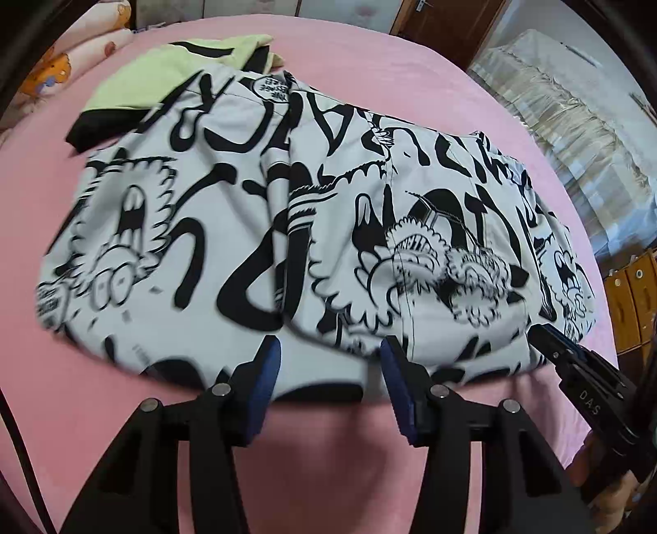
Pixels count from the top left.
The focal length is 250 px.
| camera range to the pink bed cover at pixel (329, 431) | 126 millimetres |
| farther item, the spot at pixel (259, 150) vs the spot at pixel (191, 266) | the spot at pixel (259, 150) |
| the spot at pixel (453, 283) observed depth | 141 millimetres |
| nearer item, the spot at pixel (325, 88) vs the spot at pixel (428, 133) | the spot at pixel (428, 133) |
| the spot at pixel (240, 200) or the spot at pixel (355, 376) nearer camera | the spot at pixel (355, 376) |
| est. distance the spot at pixel (428, 133) to the pink bed cover at pixel (329, 431) | 273 millimetres |
